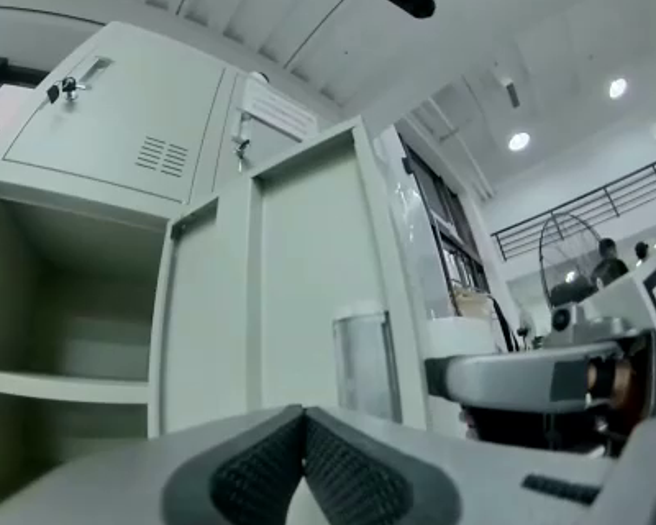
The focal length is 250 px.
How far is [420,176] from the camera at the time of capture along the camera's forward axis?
4073 millimetres

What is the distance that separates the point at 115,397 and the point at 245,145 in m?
0.403

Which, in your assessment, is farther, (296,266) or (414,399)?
(296,266)

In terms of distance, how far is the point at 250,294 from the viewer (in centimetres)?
18.2

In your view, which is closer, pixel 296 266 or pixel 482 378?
pixel 482 378

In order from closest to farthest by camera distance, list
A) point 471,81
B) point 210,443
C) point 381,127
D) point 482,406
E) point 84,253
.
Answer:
point 210,443
point 482,406
point 84,253
point 381,127
point 471,81

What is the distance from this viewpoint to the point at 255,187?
8.81 inches

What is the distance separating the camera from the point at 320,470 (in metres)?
0.080

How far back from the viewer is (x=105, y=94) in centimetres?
26.2

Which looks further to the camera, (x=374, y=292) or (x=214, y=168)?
(x=214, y=168)

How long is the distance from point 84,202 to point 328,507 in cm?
36.7

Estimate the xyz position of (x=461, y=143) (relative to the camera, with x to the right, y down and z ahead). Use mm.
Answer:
(2533, -2271, 4261)

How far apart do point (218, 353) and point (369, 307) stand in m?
0.127

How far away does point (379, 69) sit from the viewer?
4.585 ft

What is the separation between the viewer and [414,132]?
12.487ft

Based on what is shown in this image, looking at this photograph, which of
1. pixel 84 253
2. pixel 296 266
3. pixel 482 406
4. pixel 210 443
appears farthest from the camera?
pixel 84 253

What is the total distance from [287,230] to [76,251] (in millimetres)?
430

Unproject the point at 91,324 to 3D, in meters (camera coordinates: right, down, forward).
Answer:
(-0.556, 0.135, 0.425)

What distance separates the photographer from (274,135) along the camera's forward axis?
0.491 metres

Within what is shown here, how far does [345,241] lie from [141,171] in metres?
0.301

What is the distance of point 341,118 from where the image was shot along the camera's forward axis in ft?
5.268

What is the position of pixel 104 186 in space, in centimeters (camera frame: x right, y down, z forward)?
(-27.2, -10.1, 23.3)

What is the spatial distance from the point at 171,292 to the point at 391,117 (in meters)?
1.687
